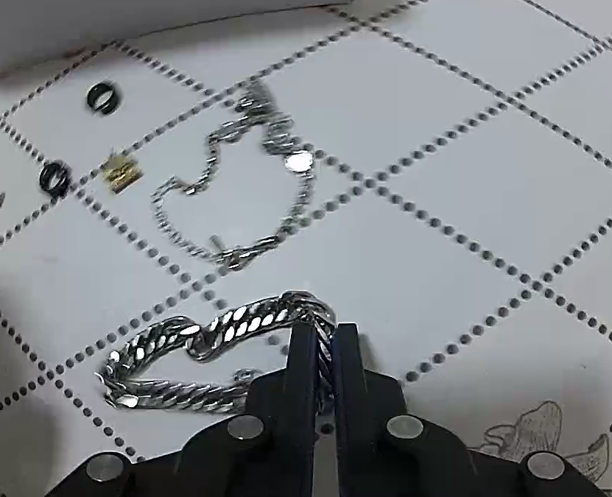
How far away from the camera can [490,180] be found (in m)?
0.139

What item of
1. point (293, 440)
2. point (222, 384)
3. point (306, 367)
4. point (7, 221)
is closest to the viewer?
point (293, 440)

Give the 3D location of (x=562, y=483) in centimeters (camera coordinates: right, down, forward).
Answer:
(4.3, 4.1, 6.1)

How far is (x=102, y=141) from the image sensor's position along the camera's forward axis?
0.506 ft

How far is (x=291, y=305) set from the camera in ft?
0.438

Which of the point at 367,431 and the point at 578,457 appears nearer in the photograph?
the point at 367,431

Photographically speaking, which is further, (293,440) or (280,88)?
(280,88)

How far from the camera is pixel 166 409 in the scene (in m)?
0.129

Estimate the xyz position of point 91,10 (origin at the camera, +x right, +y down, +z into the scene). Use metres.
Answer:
(-0.085, -0.092, 0.146)

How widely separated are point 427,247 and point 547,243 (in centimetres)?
4.1

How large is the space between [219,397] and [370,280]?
5.7cm

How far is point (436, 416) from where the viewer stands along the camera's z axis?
0.122m

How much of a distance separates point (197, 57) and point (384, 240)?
100 millimetres

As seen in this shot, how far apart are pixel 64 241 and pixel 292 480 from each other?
11.9 cm

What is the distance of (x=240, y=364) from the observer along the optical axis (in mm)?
131

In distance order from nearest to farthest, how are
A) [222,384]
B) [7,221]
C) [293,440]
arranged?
1. [293,440]
2. [222,384]
3. [7,221]

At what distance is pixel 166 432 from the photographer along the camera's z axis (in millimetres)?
127

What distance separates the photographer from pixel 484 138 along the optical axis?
0.143 meters

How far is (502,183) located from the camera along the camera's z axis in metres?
0.138

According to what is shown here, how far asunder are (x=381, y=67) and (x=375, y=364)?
10.2cm

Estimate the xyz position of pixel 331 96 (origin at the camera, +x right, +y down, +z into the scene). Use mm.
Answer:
(8, -52, 151)

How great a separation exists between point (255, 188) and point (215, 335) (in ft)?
0.157

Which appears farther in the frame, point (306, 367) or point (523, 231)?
point (523, 231)
